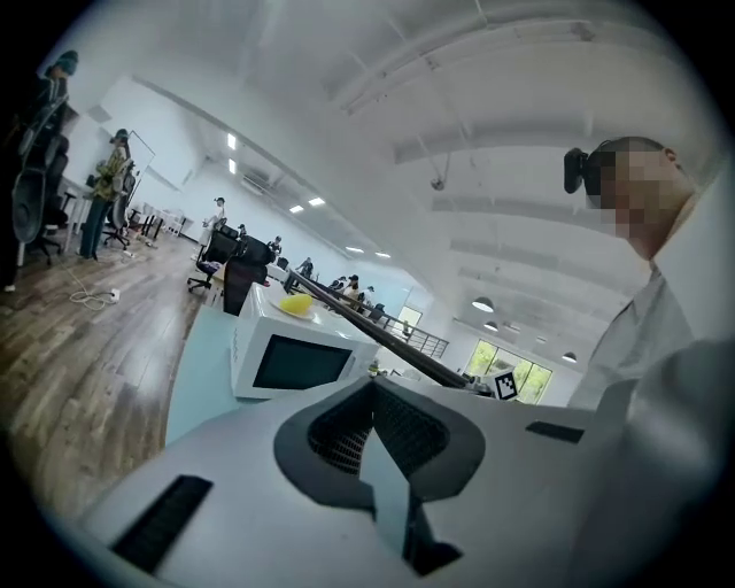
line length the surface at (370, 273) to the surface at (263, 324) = 19.5 ft
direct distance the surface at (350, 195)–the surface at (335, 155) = 2.0 ft
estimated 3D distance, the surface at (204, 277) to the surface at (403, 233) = 12.2 ft
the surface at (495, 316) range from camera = 18.3 ft
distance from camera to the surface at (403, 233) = 11.4 ft
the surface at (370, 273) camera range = 20.4 ft
